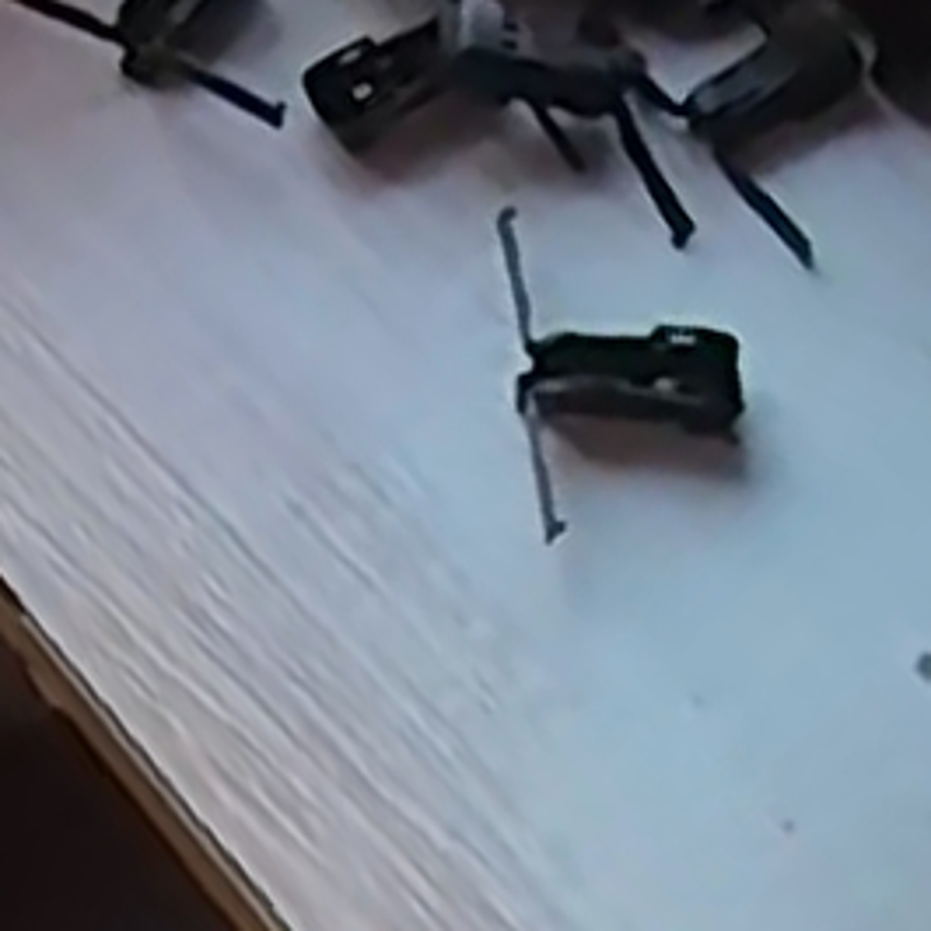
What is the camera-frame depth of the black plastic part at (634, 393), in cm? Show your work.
Edges: (505, 207), (551, 543)
Actual size across the view ≈ 7.4 cm
Apparent size = sqrt((551 - 505)^2 + (543 - 207)^2) = 339 px
Focal length ≈ 2180 px
Depth = focal length * actual size / apparent size = 2180 * 7.4 / 339 = 47.6 cm
